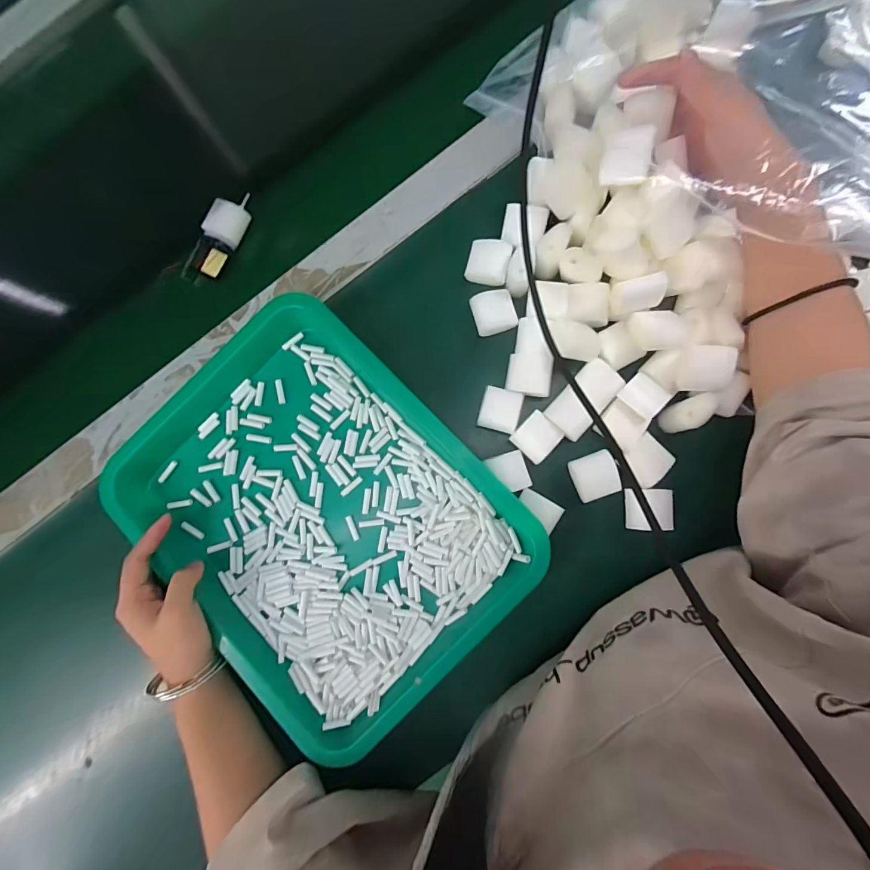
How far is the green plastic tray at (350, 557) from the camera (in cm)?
34.1
